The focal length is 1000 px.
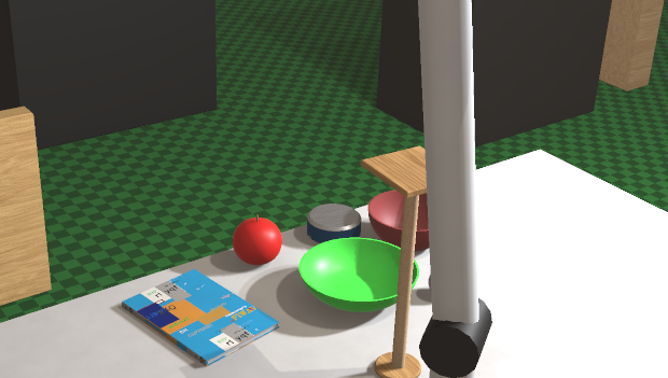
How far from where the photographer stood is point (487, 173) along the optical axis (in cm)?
180.1

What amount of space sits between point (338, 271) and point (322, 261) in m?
0.03

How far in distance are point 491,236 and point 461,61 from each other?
75.6cm

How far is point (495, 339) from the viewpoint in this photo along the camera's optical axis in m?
1.35

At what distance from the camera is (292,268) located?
1.49 m

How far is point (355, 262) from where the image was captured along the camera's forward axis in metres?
1.48

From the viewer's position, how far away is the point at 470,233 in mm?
955

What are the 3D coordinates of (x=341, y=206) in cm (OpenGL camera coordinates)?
(1.1, -2.8, -159.7)

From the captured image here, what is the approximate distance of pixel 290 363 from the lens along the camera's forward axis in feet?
4.23

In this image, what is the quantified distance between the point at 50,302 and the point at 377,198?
1560 millimetres

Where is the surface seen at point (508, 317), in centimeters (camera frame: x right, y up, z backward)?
(24.4, -18.0, -139.7)

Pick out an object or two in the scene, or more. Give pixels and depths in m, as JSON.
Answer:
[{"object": "book", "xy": [200, 317], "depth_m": 1.357}, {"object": "can", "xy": [333, 223], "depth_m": 1.546}, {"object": "bowl", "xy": [353, 274], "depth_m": 1.473}]

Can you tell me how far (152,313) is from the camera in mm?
1360

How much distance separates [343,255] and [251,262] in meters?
0.14

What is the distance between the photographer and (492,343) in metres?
1.34
